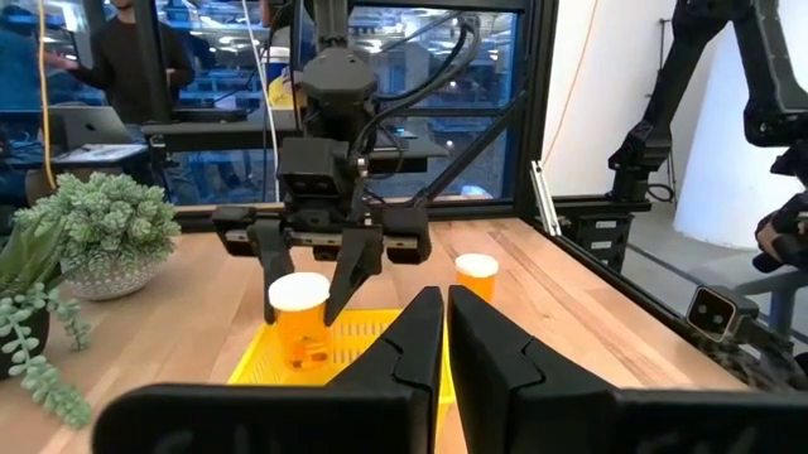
**Tell me the gap between the fingertips and the bottle located at (301, 331). [millimeters] Use a full sentence.**
The distance from the fingertips to the bottle located at (301, 331) is 222 mm.

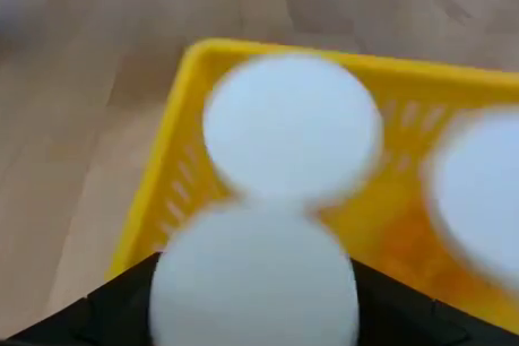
**Tell me the gap between the fingertips and the white-capped pill bottle located at (252, 300). [millimeters] Use a full sentence.**
The distance from the fingertips to the white-capped pill bottle located at (252, 300) is 31 mm.

